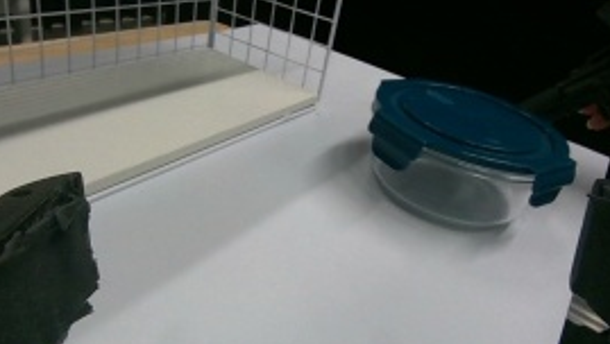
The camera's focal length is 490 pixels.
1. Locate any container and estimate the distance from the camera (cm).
(461,148), 33 cm
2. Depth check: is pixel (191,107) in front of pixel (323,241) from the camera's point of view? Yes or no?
no
